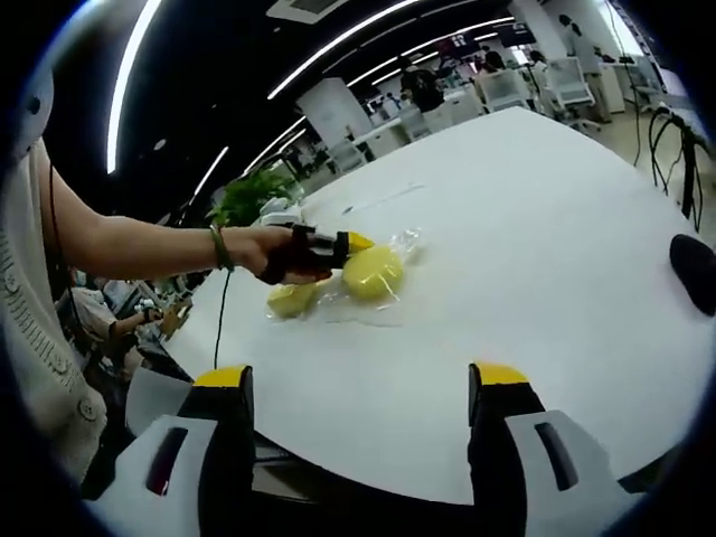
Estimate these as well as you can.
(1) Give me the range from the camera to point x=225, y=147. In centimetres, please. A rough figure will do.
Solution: Estimated at 443 cm.
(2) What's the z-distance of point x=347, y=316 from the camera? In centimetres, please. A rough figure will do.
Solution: I'd say 33 cm.
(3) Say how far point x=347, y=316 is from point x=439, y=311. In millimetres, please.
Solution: 138 mm or so.
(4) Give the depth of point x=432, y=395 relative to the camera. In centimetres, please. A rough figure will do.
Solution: Estimated at 18 cm.
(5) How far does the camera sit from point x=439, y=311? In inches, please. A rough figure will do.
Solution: 10 in or so.
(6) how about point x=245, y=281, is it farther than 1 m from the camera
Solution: No.
